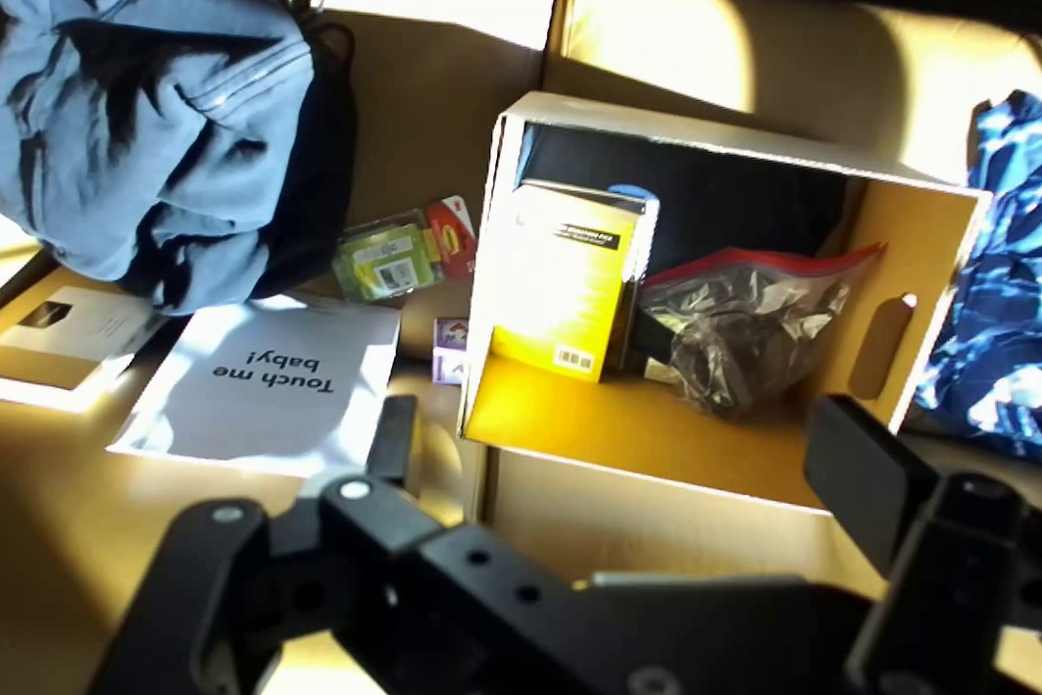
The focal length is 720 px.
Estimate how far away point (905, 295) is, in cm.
66.9
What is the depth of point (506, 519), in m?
0.718
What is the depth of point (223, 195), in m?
0.730
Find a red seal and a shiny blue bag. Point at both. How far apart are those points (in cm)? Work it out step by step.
Red seal: at (745, 323), depth: about 82.2 cm
Shiny blue bag: at (1029, 295), depth: about 84.6 cm
Offset in the image plane: about 34.4 cm
Depth offset = 84.6 - 82.2 = 2.4 cm
Straight-line distance = sqrt(offset in the image plane^2 + depth offset^2) = sqrt(34.4^2 + 2.4^2) = 34.5 cm
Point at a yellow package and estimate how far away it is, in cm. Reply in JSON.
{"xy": [559, 285], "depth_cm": 82.1}
